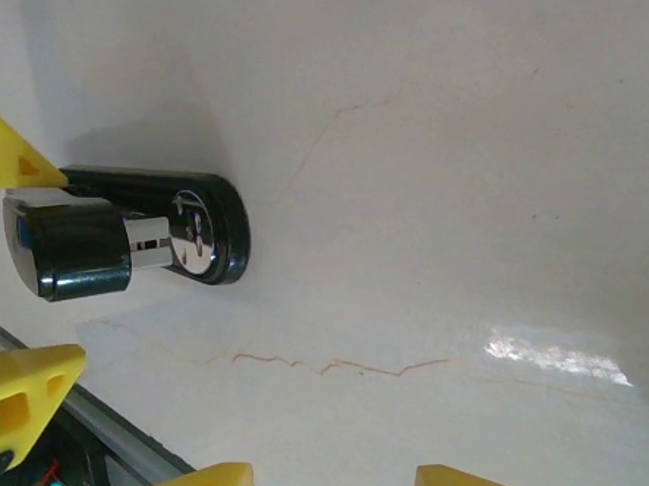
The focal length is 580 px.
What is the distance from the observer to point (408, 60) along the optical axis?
5.00 inches

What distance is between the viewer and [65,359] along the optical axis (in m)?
0.180

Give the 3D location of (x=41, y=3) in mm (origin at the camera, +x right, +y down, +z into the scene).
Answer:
(-134, -113, 281)

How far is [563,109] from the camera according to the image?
0.103 metres

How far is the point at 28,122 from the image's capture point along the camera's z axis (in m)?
0.331

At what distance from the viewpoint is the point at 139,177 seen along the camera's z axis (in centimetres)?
20.5

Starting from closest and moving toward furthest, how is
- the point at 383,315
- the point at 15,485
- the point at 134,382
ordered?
the point at 383,315 < the point at 134,382 < the point at 15,485

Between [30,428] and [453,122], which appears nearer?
[453,122]

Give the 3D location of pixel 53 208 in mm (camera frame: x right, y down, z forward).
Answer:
(-78, -10, 166)

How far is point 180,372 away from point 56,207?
0.100m

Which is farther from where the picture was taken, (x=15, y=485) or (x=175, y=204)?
(x=15, y=485)

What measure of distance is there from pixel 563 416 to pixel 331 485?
0.289 ft

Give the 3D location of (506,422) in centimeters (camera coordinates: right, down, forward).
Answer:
(4.0, 3.9, 12.3)

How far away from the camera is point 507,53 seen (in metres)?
0.109

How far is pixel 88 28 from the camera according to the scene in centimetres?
24.6

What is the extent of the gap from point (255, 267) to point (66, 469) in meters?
0.296

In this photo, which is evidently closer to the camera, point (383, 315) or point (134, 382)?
point (383, 315)

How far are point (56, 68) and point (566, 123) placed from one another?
255 millimetres

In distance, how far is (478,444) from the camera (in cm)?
13.0

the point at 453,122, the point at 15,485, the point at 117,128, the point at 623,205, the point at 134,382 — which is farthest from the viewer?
the point at 15,485

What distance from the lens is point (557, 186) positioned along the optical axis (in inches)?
4.19

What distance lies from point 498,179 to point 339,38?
0.054 m
